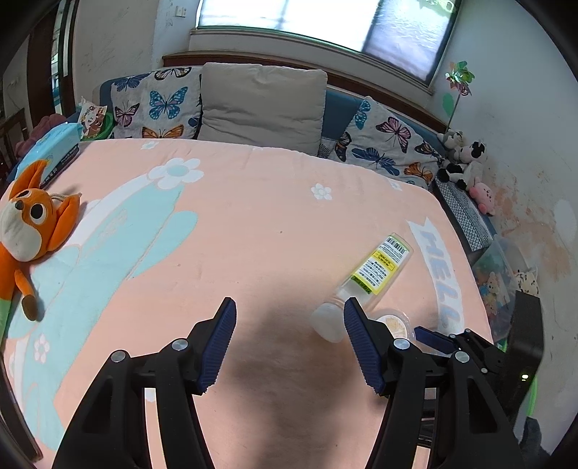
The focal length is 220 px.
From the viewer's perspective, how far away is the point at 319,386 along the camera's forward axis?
0.614ft

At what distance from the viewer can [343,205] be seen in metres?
0.370

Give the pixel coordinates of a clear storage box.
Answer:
(498, 274)

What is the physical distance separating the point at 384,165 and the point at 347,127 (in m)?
0.266

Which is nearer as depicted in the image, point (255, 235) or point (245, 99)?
point (255, 235)

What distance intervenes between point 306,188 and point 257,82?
2.530 ft

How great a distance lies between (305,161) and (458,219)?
39.11 inches

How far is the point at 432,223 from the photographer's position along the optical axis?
16.52 inches

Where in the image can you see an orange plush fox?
(28, 227)

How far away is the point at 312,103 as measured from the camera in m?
0.866

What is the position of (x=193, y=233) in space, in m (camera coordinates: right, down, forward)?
(-0.122, -0.015, 0.269)

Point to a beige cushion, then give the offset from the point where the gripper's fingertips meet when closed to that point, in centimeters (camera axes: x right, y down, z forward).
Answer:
(263, 105), offset (-11.0, -66.3, 71.8)

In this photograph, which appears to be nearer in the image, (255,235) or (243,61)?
(255,235)

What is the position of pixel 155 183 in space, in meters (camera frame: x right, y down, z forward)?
(-0.219, -0.103, 0.309)

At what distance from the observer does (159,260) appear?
23.5 centimetres

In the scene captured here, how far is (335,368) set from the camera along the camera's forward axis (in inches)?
7.98

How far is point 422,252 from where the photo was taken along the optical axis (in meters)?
0.349

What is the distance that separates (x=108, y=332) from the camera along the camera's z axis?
0.165 metres

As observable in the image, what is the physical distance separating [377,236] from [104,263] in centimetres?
40.0

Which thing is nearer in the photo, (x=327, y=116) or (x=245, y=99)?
(x=245, y=99)
